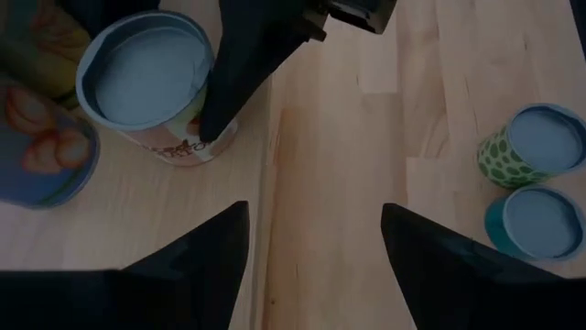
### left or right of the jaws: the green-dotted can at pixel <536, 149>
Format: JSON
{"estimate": "right"}

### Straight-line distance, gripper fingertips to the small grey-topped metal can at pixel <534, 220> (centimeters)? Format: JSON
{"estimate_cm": 24.6}

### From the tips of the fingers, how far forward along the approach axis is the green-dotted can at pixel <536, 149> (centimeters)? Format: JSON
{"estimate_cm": 14.4}

